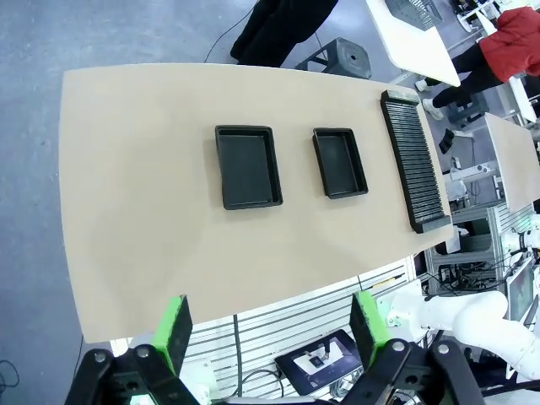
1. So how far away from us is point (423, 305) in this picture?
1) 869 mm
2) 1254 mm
1) 869 mm
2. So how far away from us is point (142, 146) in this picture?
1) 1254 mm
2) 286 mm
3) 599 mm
3) 599 mm
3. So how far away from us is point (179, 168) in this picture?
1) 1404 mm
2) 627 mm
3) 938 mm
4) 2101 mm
2) 627 mm
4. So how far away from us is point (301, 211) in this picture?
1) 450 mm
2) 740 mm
2) 740 mm
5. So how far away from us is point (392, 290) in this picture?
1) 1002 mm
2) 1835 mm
1) 1002 mm
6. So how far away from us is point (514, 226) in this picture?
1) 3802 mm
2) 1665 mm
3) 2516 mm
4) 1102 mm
2) 1665 mm
